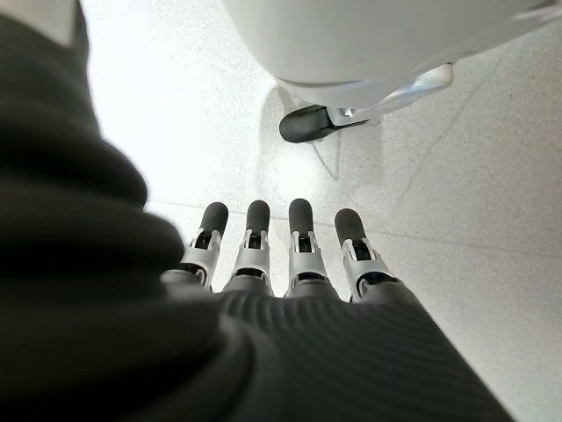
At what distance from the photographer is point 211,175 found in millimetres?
548

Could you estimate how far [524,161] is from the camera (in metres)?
0.429

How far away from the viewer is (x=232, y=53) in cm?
49.4

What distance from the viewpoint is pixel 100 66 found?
0.546 metres

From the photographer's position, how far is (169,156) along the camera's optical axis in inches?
21.97

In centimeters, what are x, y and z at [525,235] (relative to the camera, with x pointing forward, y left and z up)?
(45.0, -46.8, -3.8)

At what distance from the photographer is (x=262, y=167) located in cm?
52.2

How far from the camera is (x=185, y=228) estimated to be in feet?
1.914

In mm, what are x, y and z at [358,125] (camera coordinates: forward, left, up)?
(468, -180, 158)

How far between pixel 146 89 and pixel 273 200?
13.67 inches

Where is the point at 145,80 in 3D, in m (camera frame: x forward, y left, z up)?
(0.535, 0.231, 0.272)

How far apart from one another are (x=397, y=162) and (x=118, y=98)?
22.55 inches

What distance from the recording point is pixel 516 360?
1.620 feet

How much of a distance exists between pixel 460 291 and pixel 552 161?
26.7 cm

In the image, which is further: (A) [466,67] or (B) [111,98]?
(B) [111,98]

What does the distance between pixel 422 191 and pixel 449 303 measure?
22.5 cm

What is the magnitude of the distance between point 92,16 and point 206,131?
13.03 inches

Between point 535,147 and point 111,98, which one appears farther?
point 111,98

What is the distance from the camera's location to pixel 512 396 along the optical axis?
0.509 metres

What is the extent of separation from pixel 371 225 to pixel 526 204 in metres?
0.253
